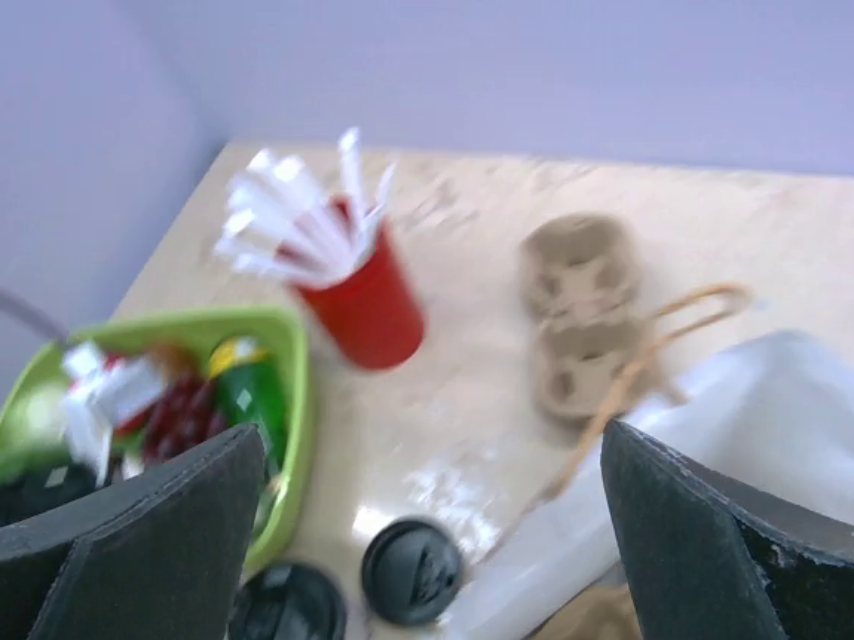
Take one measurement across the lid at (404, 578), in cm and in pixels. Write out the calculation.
Real span ≈ 8.9 cm
Opposite edges: (373, 610), (447, 536)
Span in pixels = √((447 - 373)² + (610 - 536)²) = 105 px
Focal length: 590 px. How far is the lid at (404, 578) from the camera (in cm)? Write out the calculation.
Depth = focal length · real span / span in pixels = 590 · 8.9 / 105 = 50.0 cm
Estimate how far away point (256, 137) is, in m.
0.889
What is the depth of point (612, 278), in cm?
55.6
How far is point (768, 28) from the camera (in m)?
0.520
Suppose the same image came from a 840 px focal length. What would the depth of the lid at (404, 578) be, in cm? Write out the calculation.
Depth = focal length · real span / span in pixels = 840 · 8.9 / 105 = 71.2 cm
